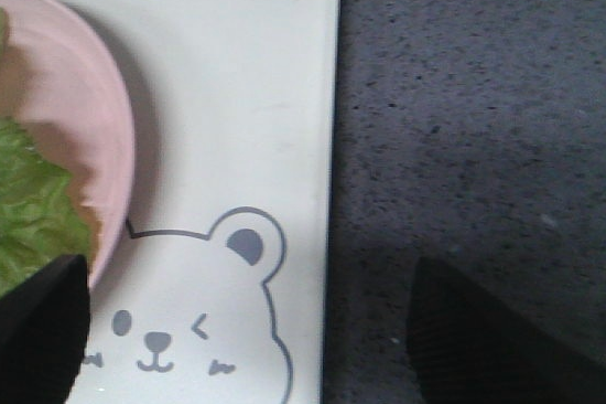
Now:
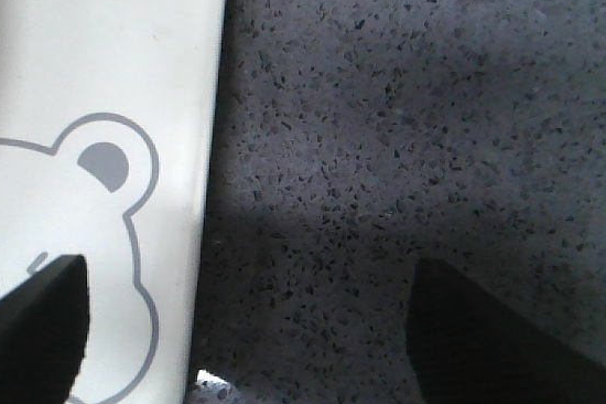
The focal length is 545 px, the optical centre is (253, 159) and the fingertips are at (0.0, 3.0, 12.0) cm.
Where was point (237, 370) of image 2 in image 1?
out of view
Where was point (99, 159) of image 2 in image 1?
[242, 241]
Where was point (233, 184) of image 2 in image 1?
[343, 256]
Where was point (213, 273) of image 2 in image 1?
[332, 327]
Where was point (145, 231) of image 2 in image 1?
[279, 294]
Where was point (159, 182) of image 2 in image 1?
[287, 257]
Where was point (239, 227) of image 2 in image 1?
[351, 290]
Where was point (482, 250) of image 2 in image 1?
[552, 300]
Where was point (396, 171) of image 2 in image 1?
[475, 240]
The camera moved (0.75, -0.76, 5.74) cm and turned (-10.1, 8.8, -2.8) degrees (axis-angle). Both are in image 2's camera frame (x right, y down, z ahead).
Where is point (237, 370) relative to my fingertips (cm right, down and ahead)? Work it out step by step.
Same point in image 1: out of view, so can't triangulate
Depth by eye ≈ 16.6 cm
Right of the camera = (x - centre x) * depth / focal length = (237 - 253) * 16.6 / 545 = -0.5 cm
Down from the camera = (y - centre y) * depth / focal length = (370 - 159) * 16.6 / 545 = 6.4 cm
Offset = (right, down, depth) - fingertips = (-0.5, 6.4, 16.6) - (0.0, 3.0, 12.0) = (-0.5, 3.4, 4.6) cm
Between the fingers? no
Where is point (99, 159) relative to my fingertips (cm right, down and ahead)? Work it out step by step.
Same point in image 1: (242, 241)
Lens distortion: small
Without the rotation = (242, 241) rotated by (10.1, -8.8, 2.8) degrees = (156, 142)
Parallax in x = 156 - 99 = 57 px
Pixels from centre = 156 - 253 = -97 px
Depth = (focal length * move right - pixels from centre * move ahead) / parallax = (545 * 0.75 - (-97) * 5.74) / 57 = (408.75 - (-556.78)) / 57 = 965.53 / 57 = 16.9 cm
Right of the camera = (x - centre x) * depth / focal length = (99 - 253) * 16.9 / 545 = -4.8 cm
Down from the camera = (y - centre y) * depth / focal length = (159 - 159) * 16.9 / 545 = 0.0 cm
Offset = (right, down, depth) - fingertips = (-4.8, 0.0, 16.9) - (0.0, 3.0, 12.0) = (-4.8, -3.0, 4.9) cm
Between the fingers? no
